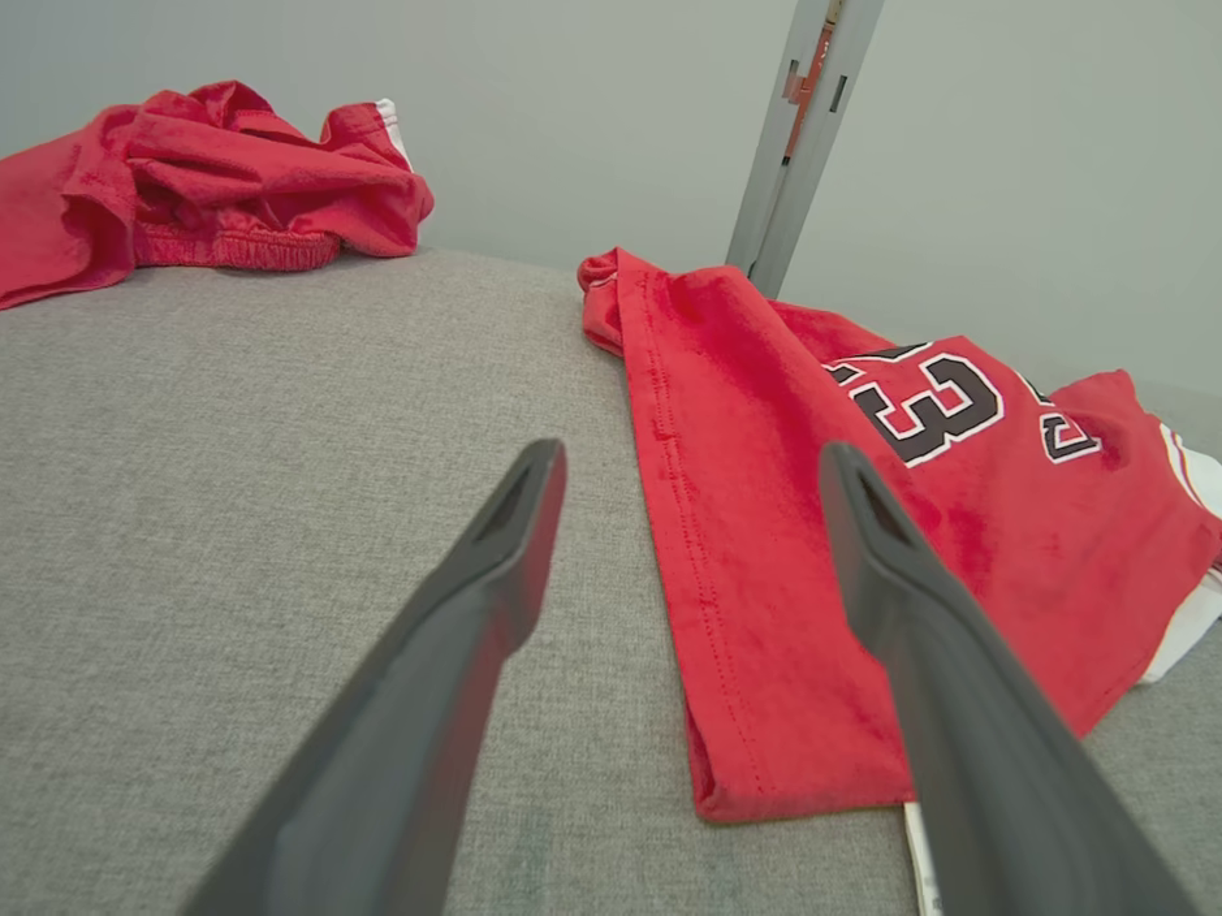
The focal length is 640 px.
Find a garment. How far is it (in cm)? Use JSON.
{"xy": [184, 182], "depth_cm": 30.3}
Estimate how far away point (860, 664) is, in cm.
19.9
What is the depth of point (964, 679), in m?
0.066
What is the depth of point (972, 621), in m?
0.072
